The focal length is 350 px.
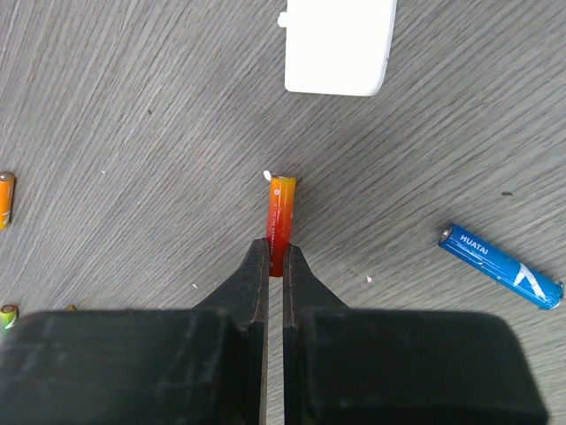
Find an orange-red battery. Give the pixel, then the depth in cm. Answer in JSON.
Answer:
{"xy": [281, 213], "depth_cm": 14.0}

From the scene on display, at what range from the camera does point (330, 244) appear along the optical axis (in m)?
0.150

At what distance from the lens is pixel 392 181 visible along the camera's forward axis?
131 millimetres

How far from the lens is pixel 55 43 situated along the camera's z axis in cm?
16.4

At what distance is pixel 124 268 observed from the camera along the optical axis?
0.673 ft

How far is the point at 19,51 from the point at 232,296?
180 millimetres

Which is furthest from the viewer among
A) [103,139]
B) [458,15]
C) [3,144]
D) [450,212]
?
[3,144]

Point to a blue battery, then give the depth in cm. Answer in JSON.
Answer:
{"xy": [501, 266], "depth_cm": 11.8}

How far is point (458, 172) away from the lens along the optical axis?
0.121 metres

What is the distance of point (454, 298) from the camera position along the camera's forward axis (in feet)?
0.454

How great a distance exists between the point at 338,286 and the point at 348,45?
0.098m

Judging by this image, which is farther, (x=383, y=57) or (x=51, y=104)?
(x=51, y=104)

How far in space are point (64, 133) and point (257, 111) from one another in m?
0.116

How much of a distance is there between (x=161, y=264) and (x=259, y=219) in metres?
0.071

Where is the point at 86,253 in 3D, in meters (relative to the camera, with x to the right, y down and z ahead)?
(-0.123, 0.026, 0.213)

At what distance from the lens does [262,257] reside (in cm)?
12.8

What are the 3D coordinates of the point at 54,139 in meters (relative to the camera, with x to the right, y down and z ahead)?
(-0.126, -0.040, 0.187)

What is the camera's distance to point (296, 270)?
0.368 feet

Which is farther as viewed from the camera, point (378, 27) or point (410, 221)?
point (410, 221)

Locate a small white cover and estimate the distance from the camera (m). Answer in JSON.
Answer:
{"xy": [340, 45], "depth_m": 0.116}
